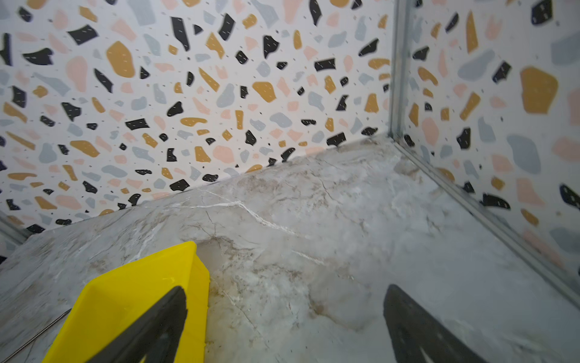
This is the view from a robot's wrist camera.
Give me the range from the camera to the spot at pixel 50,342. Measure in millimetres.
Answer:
341
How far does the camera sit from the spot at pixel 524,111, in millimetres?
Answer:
288
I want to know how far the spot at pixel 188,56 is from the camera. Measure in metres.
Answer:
0.456
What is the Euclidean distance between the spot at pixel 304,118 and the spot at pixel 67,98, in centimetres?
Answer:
56.4
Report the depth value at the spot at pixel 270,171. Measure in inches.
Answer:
22.3
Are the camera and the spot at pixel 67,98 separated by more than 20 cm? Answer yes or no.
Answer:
yes
